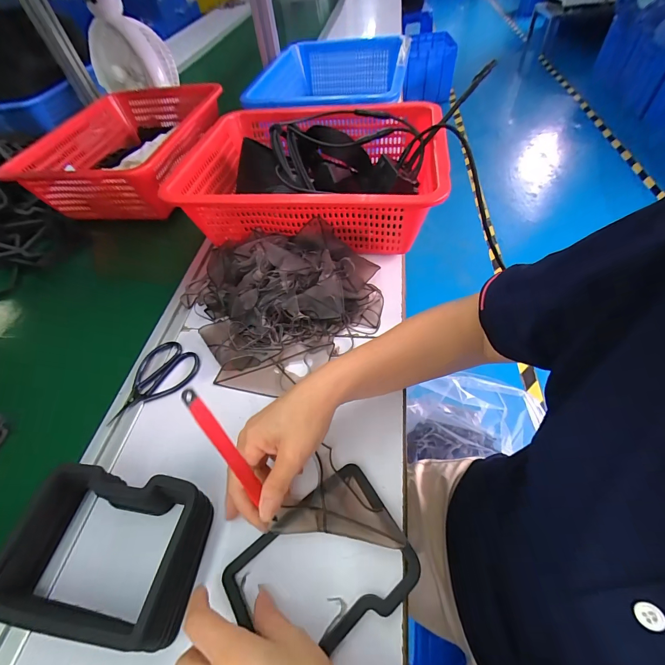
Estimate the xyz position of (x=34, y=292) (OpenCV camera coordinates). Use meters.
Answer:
(-0.604, -0.082, 0.659)

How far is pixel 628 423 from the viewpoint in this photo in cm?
17.8

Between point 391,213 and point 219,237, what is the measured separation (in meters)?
0.27

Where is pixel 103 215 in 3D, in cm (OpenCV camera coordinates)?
(-44.1, -22.6, 62.5)

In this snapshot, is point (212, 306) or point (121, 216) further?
point (121, 216)

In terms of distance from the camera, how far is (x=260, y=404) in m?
0.37

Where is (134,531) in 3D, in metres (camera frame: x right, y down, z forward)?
(-0.183, 0.184, 0.299)

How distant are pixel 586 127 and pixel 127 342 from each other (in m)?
2.74

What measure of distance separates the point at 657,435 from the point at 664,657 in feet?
0.34

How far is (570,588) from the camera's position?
18.8 centimetres

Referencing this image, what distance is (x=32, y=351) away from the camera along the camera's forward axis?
2.307 ft

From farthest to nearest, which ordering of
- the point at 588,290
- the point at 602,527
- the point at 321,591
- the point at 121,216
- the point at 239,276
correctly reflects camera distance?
1. the point at 121,216
2. the point at 239,276
3. the point at 321,591
4. the point at 588,290
5. the point at 602,527

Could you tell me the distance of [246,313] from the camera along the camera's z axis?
1.403ft

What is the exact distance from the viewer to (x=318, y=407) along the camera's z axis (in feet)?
0.87

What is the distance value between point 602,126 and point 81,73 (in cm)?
262.3

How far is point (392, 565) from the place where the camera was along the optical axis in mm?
270

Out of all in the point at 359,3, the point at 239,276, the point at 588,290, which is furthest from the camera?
the point at 359,3

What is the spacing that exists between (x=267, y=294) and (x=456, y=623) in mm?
444

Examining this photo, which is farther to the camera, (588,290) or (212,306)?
(212,306)

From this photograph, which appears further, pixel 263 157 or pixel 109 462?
pixel 263 157

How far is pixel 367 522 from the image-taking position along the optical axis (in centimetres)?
27.9

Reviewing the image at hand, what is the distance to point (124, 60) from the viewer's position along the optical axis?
31.75 inches

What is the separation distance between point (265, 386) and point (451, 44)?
2801mm
